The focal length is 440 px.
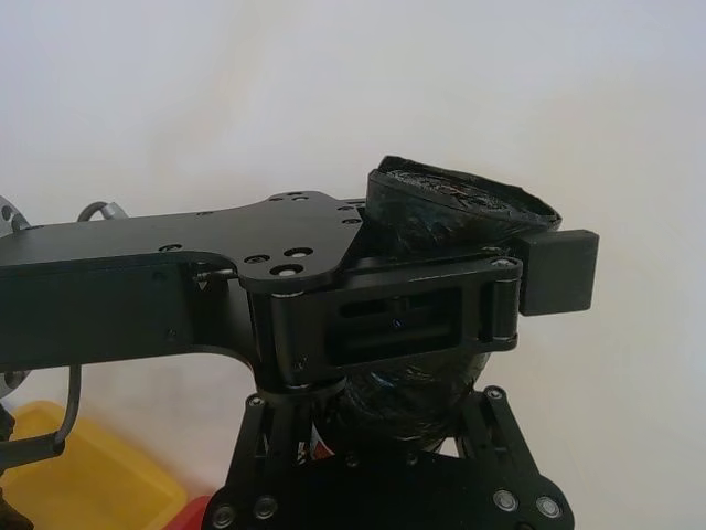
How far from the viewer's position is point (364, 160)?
0.863 ft

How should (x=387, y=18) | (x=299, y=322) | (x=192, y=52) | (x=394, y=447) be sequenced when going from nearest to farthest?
(x=299, y=322)
(x=394, y=447)
(x=387, y=18)
(x=192, y=52)

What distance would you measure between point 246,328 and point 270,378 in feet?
0.051

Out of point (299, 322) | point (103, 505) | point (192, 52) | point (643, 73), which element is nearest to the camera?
point (299, 322)

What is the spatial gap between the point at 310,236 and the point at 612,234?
0.182 metres

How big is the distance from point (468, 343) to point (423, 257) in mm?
21

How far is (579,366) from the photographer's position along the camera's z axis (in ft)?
0.763

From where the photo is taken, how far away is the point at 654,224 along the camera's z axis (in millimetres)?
212

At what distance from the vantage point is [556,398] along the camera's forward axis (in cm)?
23.9

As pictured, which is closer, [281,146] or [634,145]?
[634,145]

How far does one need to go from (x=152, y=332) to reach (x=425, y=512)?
7.3 centimetres

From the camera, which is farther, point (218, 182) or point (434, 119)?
point (218, 182)

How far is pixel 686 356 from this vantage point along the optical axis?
215mm

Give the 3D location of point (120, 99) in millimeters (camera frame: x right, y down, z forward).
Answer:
(-173, -122, 317)

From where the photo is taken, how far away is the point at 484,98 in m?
0.234

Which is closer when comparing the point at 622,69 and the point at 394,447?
the point at 394,447

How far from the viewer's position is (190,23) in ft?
0.966

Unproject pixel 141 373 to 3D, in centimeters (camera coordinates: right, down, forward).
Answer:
(-17.7, 9.0, 35.9)

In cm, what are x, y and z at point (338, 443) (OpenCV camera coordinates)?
(-0.5, 5.1, 12.3)

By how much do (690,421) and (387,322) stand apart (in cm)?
22.0

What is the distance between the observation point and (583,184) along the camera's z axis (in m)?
0.220

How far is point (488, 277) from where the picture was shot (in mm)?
89

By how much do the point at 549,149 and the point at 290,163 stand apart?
0.501ft
